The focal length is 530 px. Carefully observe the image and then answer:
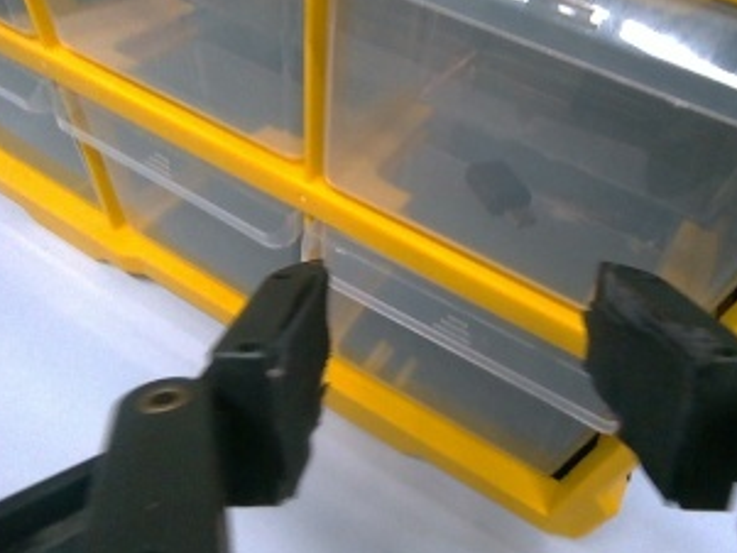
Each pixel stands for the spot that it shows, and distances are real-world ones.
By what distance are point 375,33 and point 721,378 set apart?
0.103 meters

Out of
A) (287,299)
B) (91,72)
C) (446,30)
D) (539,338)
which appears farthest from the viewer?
(91,72)

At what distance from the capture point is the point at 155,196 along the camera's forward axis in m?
0.240

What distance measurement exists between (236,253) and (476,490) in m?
0.146

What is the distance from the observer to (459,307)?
0.160 meters

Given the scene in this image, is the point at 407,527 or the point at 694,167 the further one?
the point at 407,527

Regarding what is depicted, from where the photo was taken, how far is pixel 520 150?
12.4 centimetres

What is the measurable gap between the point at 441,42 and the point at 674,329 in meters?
0.080

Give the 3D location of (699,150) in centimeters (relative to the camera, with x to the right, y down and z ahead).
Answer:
(6.5, -2.5, 10.0)

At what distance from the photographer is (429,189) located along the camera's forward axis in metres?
0.148

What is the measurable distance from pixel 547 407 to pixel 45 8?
8.89 inches

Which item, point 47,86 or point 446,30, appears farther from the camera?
point 47,86

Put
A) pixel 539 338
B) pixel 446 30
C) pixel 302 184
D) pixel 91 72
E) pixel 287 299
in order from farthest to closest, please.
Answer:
1. pixel 91 72
2. pixel 302 184
3. pixel 539 338
4. pixel 446 30
5. pixel 287 299

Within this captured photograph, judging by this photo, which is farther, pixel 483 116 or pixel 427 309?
pixel 427 309

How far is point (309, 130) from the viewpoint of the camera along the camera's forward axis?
0.517 ft

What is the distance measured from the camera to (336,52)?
13.7 centimetres

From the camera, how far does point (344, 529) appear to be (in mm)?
216

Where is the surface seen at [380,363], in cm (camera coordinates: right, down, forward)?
(0.5, 3.6, 22.1)

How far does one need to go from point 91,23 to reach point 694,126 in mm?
191

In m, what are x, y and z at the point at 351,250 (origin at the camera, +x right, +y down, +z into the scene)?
(-0.005, -0.008, 0.173)

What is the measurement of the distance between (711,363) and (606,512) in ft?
0.455

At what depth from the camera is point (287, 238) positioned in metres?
0.187

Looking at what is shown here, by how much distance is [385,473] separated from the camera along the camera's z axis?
0.232 metres
